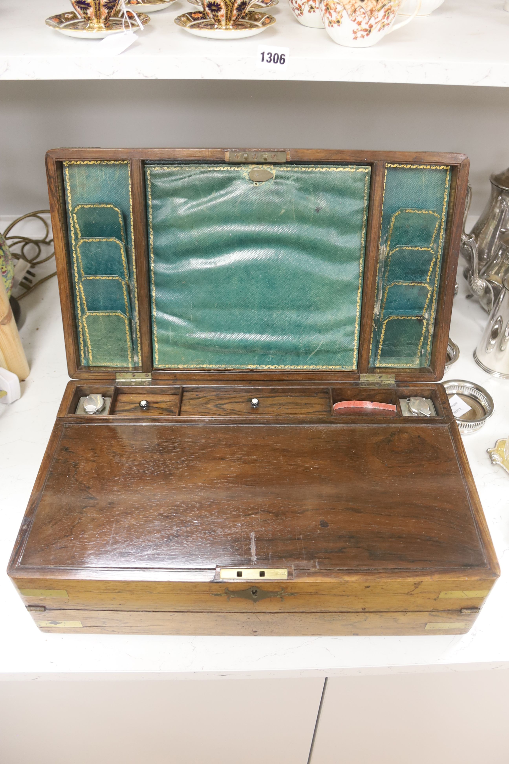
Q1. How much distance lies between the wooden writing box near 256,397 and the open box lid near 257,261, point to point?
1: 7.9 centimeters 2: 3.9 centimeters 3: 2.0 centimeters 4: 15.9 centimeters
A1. 4

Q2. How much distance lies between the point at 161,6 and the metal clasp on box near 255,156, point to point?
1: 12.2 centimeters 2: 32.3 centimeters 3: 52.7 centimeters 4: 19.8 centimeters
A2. 4

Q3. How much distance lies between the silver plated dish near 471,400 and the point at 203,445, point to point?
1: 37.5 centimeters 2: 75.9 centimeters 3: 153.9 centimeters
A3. 1

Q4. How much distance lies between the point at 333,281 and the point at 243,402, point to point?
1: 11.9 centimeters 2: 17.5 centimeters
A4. 2

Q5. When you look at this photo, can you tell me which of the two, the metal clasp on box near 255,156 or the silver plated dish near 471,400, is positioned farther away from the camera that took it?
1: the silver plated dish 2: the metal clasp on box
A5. 1

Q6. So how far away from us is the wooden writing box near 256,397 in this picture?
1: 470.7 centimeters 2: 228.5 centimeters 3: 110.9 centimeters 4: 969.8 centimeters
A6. 3

